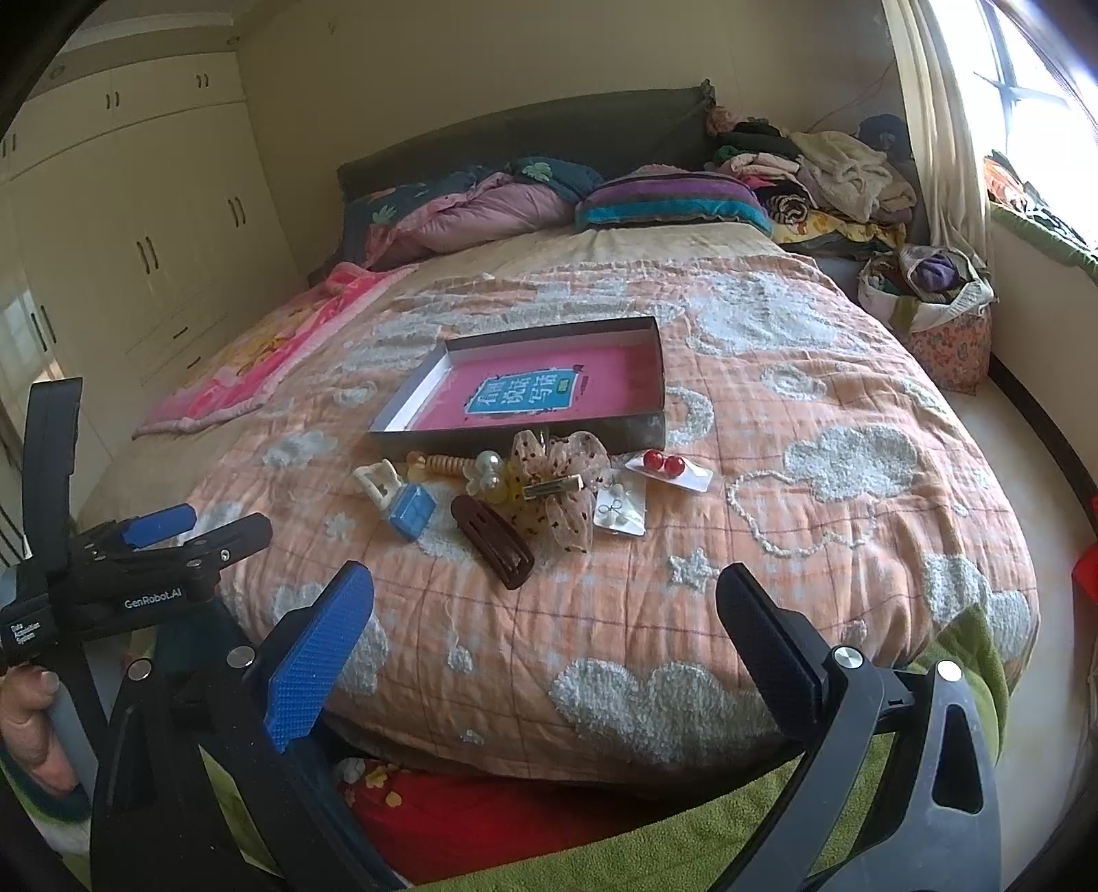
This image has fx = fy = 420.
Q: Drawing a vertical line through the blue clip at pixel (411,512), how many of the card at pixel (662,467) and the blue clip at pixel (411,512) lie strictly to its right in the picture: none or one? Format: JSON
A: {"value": "one"}
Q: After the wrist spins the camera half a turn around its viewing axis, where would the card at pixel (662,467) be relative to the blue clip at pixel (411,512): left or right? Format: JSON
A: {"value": "left"}
